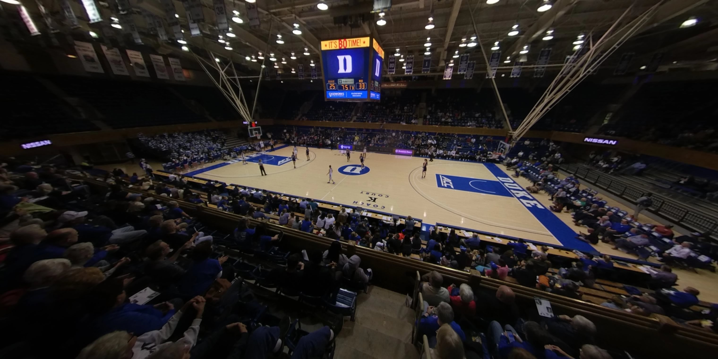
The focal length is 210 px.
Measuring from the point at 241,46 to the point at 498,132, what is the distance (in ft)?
97.6

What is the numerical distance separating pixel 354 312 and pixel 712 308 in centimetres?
856

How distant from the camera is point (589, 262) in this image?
715cm

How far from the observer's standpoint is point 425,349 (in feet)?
8.29

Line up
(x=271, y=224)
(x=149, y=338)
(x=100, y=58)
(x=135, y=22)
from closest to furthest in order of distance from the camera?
(x=149, y=338) → (x=271, y=224) → (x=135, y=22) → (x=100, y=58)

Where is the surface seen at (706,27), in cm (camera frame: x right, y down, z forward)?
(2086, -913, 1272)

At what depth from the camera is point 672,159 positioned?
14.3 metres

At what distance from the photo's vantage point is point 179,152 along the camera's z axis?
68.7ft

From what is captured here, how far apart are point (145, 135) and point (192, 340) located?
2777 cm

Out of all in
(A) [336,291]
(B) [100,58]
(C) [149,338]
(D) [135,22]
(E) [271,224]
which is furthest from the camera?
(B) [100,58]

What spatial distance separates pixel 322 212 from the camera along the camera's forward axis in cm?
1069

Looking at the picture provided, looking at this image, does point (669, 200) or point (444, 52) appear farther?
point (444, 52)

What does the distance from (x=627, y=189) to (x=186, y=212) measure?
2416 centimetres

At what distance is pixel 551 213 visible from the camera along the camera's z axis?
12625 millimetres

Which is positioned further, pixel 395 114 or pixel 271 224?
pixel 395 114

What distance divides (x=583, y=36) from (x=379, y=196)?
16.8 metres

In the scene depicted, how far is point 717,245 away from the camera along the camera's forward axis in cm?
850

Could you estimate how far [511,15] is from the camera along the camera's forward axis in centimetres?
1277

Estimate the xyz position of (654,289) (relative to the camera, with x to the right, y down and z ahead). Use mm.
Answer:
(9354, 3484, 6691)

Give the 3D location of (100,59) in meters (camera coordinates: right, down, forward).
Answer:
(-26.42, -12.27, 21.67)

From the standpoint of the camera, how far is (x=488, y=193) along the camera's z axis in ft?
49.8

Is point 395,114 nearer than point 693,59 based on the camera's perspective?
No

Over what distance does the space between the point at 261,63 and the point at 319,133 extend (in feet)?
37.9
